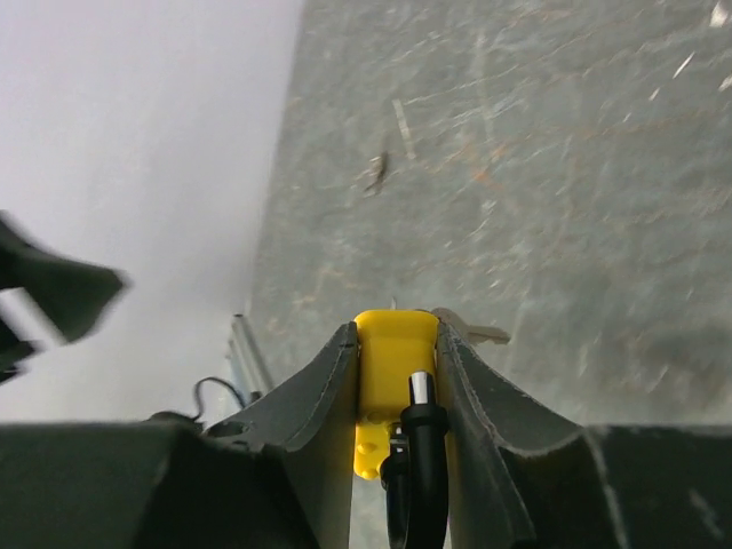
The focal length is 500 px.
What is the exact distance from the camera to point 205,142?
28.30 inches

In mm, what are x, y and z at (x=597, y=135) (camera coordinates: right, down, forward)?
(97, -58, 200)

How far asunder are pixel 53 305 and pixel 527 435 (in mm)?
336

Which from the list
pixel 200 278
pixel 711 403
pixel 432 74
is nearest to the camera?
pixel 711 403

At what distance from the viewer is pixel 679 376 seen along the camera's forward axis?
15.9 centimetres

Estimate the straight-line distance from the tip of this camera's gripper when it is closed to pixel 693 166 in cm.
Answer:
11.8

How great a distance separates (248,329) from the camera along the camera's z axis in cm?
73.2

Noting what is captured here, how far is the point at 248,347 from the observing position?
0.708 m

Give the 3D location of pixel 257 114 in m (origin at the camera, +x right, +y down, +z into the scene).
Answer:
(-0.156, -0.232, 0.732)

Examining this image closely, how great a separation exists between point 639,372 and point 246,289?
0.704 meters

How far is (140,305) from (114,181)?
0.185 m

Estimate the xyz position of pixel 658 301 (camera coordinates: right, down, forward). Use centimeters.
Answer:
(10.5, 1.0, 16.9)

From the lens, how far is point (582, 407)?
0.194 m

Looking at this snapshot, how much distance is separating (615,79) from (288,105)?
521mm

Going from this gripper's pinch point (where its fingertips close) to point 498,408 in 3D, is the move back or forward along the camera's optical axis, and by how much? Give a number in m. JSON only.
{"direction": "back", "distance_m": 0.068}

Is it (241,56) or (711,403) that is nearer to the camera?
(711,403)

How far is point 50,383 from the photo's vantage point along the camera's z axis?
744mm

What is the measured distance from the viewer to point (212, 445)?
42 millimetres

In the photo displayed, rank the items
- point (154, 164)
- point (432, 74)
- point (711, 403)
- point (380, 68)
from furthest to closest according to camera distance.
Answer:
point (154, 164) → point (380, 68) → point (432, 74) → point (711, 403)

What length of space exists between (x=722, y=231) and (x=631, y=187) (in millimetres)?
40

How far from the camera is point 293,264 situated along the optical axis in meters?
0.564

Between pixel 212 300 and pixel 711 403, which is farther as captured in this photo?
pixel 212 300

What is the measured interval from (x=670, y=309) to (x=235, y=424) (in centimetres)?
15.4

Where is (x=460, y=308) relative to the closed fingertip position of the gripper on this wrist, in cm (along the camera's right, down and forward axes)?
(4.3, 0.1, 12.6)

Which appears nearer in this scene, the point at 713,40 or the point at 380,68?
the point at 713,40

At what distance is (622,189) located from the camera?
0.187 metres

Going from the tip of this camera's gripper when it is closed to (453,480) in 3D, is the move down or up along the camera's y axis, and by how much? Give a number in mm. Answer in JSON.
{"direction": "down", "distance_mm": 23}
